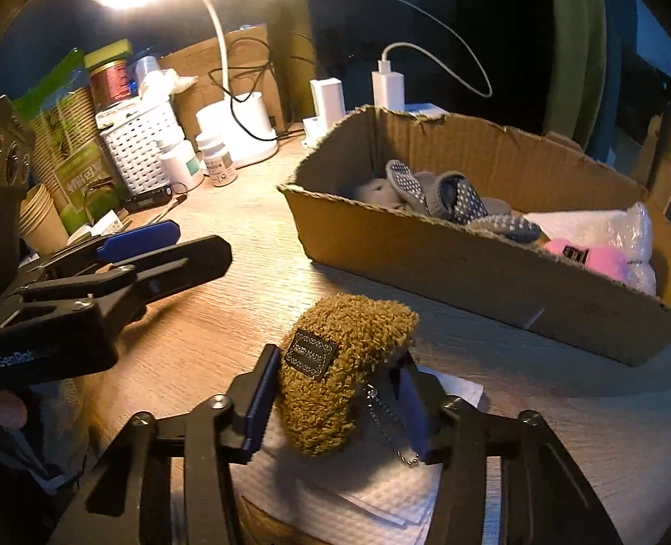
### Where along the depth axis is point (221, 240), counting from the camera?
108 mm.

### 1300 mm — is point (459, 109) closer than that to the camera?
Yes.

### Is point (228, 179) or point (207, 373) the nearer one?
Point (207, 373).

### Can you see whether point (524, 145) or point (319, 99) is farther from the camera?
Point (319, 99).

